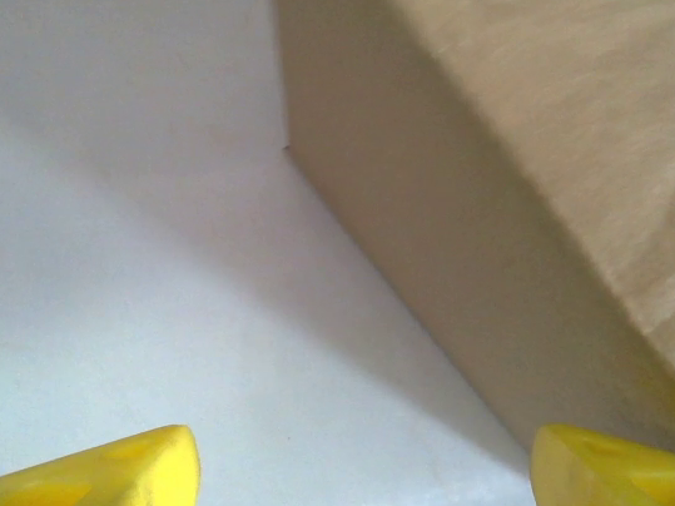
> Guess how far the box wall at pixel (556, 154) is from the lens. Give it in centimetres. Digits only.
7.4
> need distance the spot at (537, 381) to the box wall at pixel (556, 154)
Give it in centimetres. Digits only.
7.4
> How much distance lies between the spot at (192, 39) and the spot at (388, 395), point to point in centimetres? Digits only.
18.5
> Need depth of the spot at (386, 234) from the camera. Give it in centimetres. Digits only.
16.5
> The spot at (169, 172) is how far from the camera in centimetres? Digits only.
22.3
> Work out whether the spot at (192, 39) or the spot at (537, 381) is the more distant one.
spot at (192, 39)
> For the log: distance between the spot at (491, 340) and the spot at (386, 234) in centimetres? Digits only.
4.9
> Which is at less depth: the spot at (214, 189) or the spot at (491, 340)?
spot at (491, 340)
